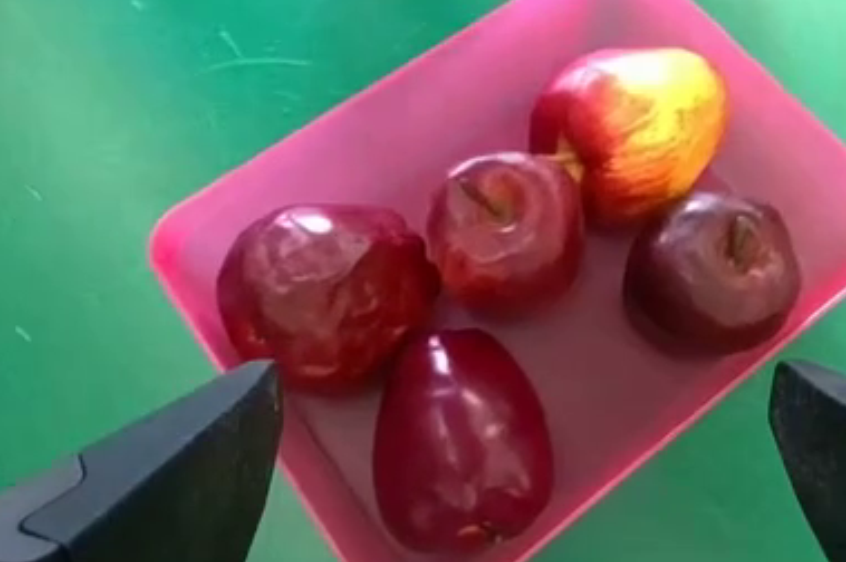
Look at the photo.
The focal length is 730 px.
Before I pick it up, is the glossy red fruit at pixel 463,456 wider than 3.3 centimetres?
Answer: yep
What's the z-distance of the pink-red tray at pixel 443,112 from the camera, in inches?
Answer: 13.5 inches
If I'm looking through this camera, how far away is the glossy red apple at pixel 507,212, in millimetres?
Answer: 279 millimetres
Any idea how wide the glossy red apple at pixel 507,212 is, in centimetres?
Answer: 6.0 centimetres
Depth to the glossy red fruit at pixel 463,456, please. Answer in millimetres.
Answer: 260 millimetres
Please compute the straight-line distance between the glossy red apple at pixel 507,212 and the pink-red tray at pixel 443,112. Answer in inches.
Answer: 3.5 inches
